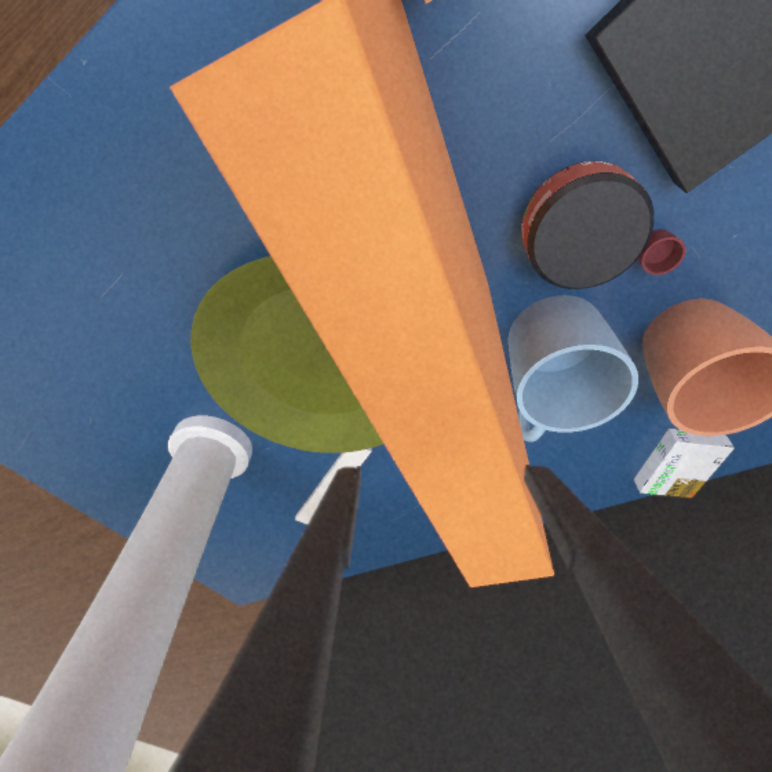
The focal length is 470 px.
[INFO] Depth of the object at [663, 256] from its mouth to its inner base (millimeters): 14
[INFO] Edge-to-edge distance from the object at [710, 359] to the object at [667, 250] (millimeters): 43
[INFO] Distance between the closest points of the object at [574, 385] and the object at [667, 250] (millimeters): 46
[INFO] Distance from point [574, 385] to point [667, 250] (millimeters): 130
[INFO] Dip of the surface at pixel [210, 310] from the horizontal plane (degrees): 28
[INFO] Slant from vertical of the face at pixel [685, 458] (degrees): 90
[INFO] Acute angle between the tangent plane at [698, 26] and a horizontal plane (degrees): 0
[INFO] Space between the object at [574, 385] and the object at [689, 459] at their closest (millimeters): 138
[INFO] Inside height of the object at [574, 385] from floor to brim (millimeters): 72
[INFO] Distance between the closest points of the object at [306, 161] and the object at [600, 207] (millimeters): 34
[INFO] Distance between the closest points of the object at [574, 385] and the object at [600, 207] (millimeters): 20
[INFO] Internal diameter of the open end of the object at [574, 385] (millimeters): 81
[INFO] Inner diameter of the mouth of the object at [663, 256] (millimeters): 26
